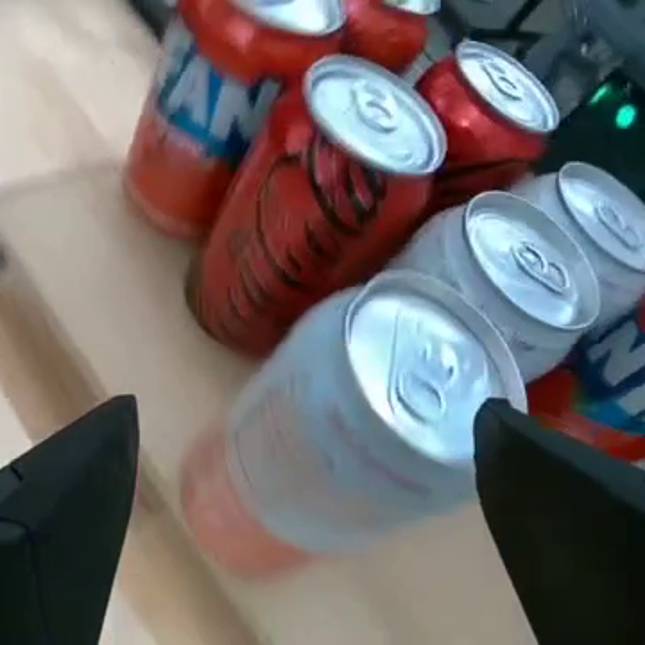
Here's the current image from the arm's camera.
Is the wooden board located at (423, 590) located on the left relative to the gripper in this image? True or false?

False.

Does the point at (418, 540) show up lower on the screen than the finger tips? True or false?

True.

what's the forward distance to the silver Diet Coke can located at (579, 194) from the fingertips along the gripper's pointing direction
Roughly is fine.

5 inches.

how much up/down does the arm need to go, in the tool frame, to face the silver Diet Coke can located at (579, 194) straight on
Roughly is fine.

Up by 1 inch.

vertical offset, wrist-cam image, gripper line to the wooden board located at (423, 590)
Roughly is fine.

Down by 5 inches.

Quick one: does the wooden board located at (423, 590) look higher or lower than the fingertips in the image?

In the image, the wooden board located at (423, 590) appears lower than the fingertips.

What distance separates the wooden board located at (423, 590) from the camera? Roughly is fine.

10 inches.

